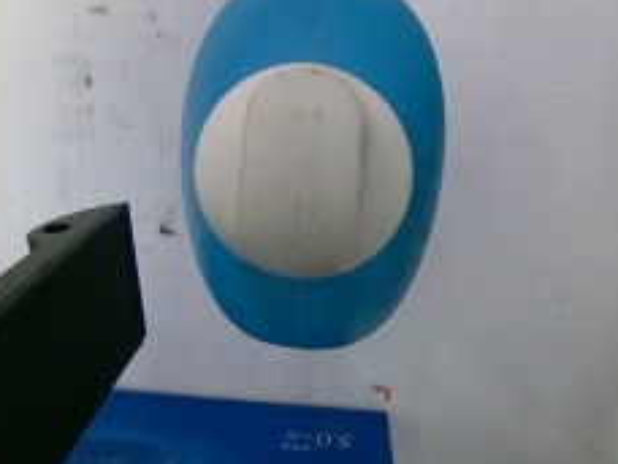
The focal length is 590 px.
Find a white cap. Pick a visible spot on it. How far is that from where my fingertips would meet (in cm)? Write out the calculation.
Where the fingertips would meet: pixel (416, 250), depth ≈ 11.4 cm
White cap: pixel (304, 161), depth ≈ 7.8 cm
Forward = object depth - fingertip depth = 7.8 - 11.4 = -3.6 cm
Right of the fingertips ≈ -1.8 cm
Down from the fingertips ≈ -1.4 cm
Straight-line distance = sqrt(forward^2 + right^2 + down^2) = sqrt((-3.6)^2 + (-1.8)^2 + (-1.4)^2) = 4.3 cm
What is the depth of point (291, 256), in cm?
8.4
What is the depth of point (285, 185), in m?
0.08
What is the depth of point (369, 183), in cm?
8.2
